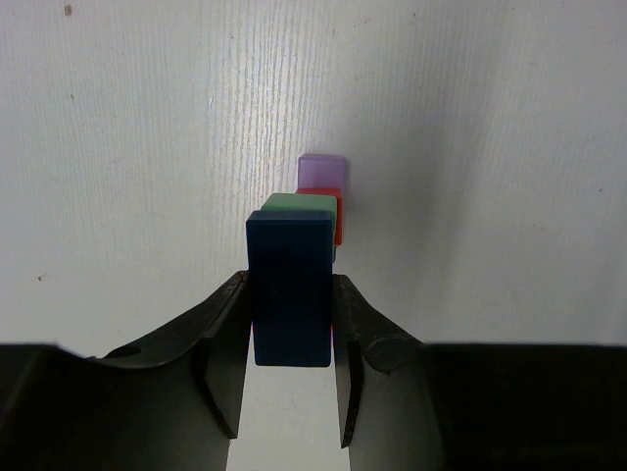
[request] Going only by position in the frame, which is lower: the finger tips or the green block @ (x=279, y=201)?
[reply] The finger tips.
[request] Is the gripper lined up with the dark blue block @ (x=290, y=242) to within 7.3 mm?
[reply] No.
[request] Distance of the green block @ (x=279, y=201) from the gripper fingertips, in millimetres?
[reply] 35 mm.
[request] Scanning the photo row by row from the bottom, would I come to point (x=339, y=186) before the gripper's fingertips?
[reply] No.
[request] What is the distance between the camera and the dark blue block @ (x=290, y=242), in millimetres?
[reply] 139 mm.
